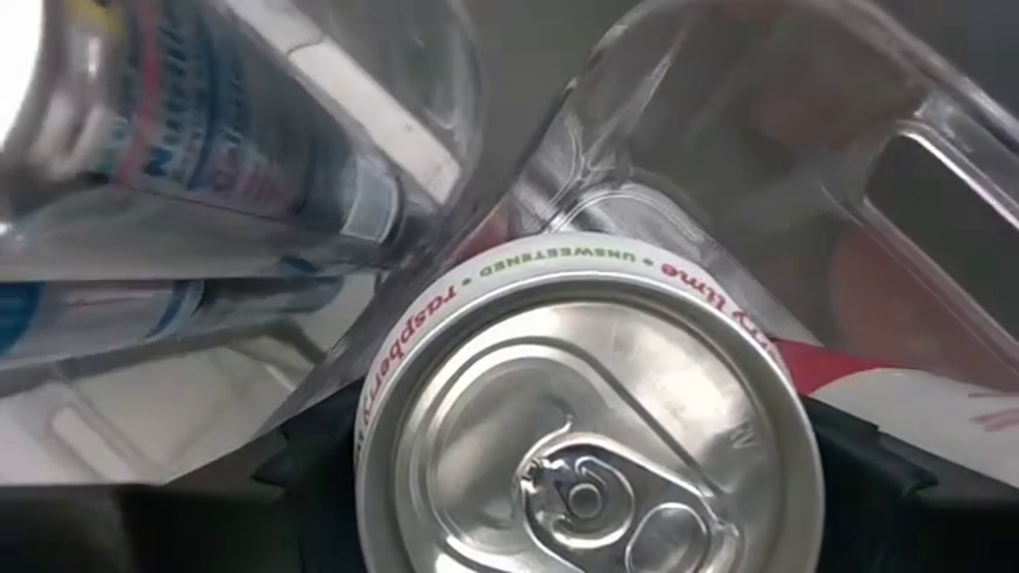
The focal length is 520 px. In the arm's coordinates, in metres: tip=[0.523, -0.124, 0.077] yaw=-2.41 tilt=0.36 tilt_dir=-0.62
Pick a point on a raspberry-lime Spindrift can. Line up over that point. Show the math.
Raspberry-lime Spindrift can: at (581, 422)
Going straight down, the gripper lands at: (560, 377)
Gap right in the image ≈ 0.003 m
Gap up in the image ≈ 0.003 m
Image right, in the arm's axes = (cos(yaw), sin(yaw)) = (cos(-2.41), sin(-2.41)) = (-0.744, -0.668)
Image up, in the arm's axes = (-sin(yaw), cos(yaw)) = (0.668, -0.744)
Move = gap right × image right + gap up × image up = 0.003 × (-0.744, -0.668) + 0.003 × (0.668, -0.744) = (0.000, -0.004) m
Target = tip + move = (0.523, -0.124) + (0.000, -0.004) = (0.523, -0.128) m
Distance to move = √(0.000² + (-0.004)²) = 0.004 m
Lined up to begin with (within 0.02 m)? 0.004 < 0.02, so yes
